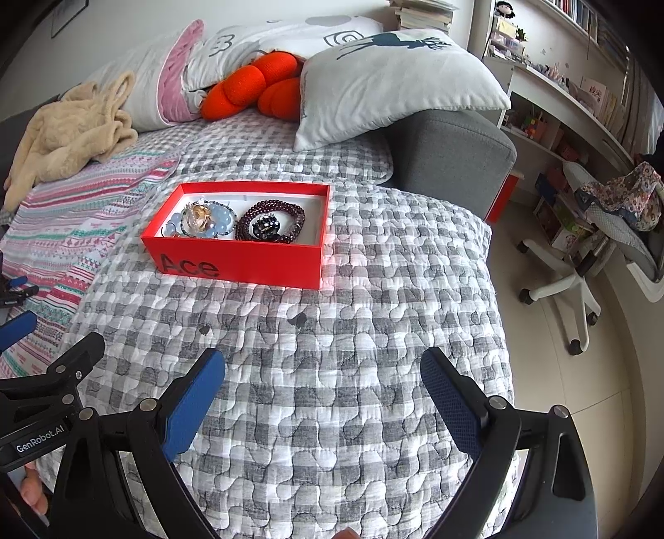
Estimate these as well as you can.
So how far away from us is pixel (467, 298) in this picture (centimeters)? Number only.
24.6
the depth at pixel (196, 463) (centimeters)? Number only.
13.6
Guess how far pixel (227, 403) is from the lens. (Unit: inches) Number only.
6.7
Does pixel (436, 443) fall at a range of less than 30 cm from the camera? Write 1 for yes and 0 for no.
1
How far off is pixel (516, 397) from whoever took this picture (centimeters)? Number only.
52.9
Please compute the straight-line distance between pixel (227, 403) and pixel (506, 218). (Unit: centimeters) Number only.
143.7
